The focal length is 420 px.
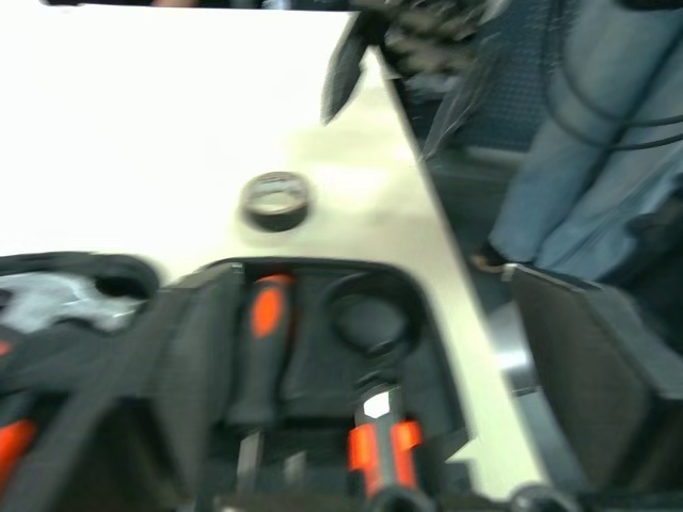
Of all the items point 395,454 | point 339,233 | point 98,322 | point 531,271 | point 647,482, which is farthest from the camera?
point 339,233

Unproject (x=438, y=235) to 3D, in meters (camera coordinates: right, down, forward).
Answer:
(0.071, -0.015, 0.314)

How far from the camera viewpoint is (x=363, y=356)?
8.63 inches

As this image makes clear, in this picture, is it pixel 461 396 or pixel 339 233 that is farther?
pixel 339 233

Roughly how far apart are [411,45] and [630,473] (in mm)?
232

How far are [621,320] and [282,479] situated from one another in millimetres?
151

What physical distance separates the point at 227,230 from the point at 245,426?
0.144m

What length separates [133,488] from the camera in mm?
62

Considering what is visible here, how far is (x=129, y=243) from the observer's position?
0.273 meters

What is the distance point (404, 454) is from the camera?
18.6 centimetres

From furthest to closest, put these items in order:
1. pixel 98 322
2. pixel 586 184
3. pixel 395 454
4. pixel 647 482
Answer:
1. pixel 586 184
2. pixel 98 322
3. pixel 395 454
4. pixel 647 482

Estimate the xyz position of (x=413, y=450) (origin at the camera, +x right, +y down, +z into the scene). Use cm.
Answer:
(3.3, 8.9, 19.1)

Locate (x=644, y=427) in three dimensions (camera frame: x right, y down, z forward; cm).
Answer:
(4.5, 2.5, 6.2)

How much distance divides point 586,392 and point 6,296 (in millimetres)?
271

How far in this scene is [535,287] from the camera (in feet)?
0.304

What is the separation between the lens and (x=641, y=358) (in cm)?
6.3

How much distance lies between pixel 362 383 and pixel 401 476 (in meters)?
0.045

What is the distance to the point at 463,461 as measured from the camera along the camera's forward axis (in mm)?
177

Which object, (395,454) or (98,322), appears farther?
(98,322)

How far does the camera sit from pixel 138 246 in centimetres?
27.3

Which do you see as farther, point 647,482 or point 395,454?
point 395,454

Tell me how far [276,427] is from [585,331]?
0.152m

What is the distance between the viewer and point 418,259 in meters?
0.293
